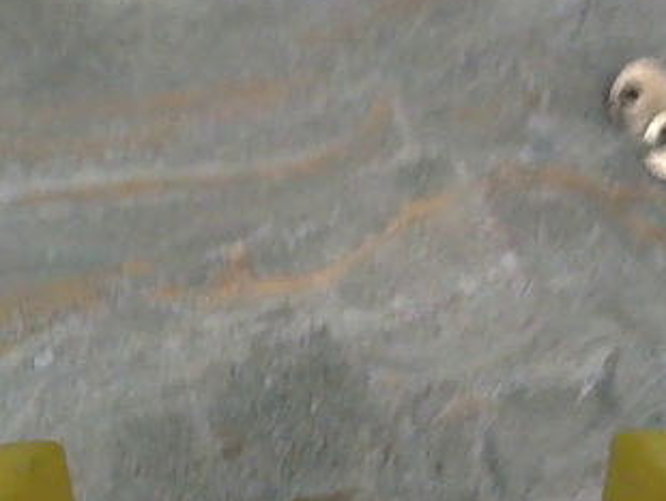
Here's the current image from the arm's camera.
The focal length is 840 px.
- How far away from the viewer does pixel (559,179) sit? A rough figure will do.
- 18 centimetres
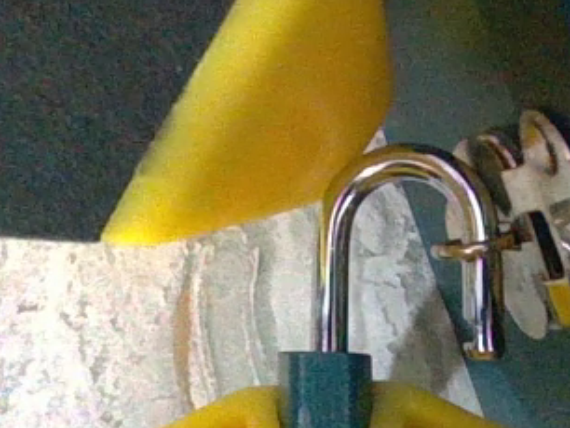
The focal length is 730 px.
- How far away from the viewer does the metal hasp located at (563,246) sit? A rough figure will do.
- 6 centimetres
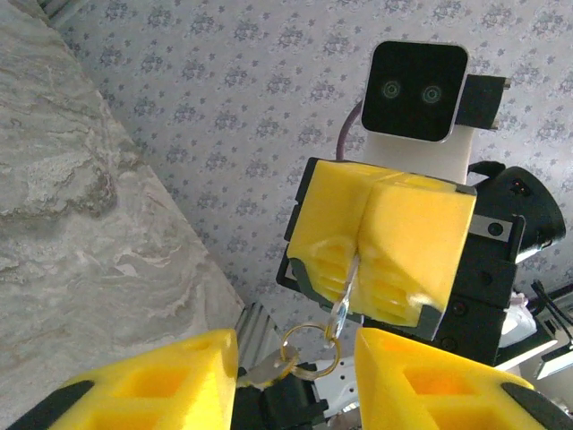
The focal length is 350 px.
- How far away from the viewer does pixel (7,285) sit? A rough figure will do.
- 33 centimetres
